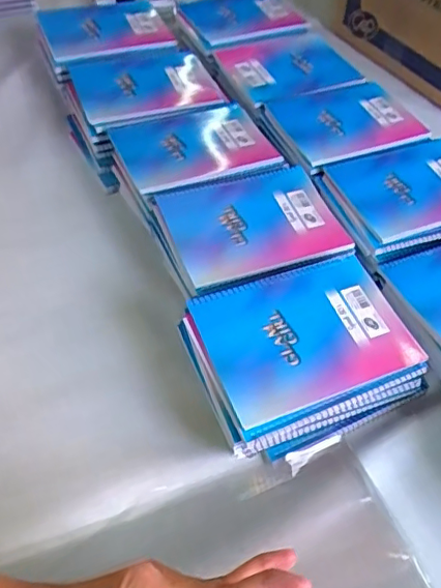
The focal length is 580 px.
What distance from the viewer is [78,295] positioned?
2.271ft

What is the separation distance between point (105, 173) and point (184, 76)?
0.23 meters

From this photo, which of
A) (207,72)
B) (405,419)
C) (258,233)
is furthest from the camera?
(207,72)

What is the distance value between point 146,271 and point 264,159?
223mm

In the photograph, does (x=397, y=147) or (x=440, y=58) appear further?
(x=440, y=58)

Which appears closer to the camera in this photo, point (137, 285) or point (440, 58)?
point (137, 285)

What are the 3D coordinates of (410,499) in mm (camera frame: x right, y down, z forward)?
(183, 198, 547)

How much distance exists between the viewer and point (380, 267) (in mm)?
678

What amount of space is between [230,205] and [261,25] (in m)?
0.53

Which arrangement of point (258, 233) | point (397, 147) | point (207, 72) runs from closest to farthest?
1. point (258, 233)
2. point (397, 147)
3. point (207, 72)

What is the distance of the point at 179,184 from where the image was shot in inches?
28.77

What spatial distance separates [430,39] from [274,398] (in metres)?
0.76

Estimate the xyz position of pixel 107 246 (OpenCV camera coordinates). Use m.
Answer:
(-0.146, -0.061, 0.747)

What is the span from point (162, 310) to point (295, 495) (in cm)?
26.0

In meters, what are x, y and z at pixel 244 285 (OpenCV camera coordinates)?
(0.026, -0.009, 0.605)

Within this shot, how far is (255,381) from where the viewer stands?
542mm

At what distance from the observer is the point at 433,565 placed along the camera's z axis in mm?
510

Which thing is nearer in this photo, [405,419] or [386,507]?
[386,507]

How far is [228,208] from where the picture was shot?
70.4 cm

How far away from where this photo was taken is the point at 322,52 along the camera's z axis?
0.95 metres

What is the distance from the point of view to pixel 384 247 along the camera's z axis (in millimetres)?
685

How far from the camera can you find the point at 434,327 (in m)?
0.60

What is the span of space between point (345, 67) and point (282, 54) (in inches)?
4.26
